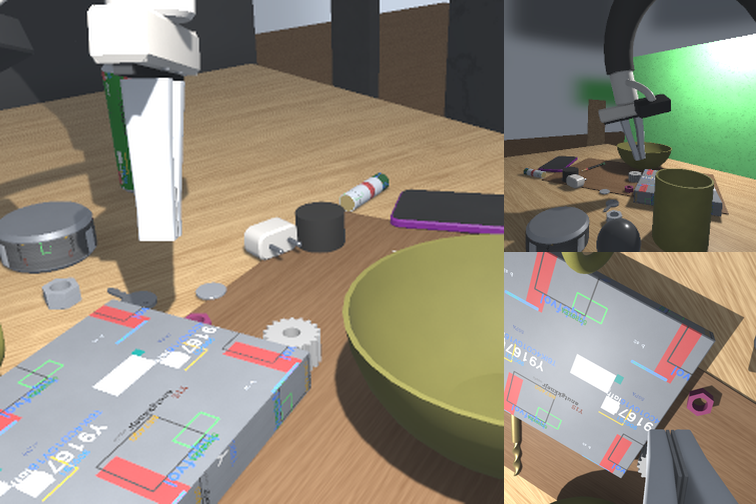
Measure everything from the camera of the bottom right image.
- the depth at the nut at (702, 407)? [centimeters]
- 20.3 centimeters.
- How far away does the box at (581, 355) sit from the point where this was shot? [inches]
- Roughly 7.4 inches from the viewpoint.
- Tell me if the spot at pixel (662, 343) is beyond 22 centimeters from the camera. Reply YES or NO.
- NO.
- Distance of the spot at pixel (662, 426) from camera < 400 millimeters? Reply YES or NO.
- YES.
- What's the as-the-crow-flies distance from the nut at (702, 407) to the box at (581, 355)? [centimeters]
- approx 10.9 centimeters
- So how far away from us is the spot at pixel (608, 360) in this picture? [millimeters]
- I'd estimate 183 millimeters.
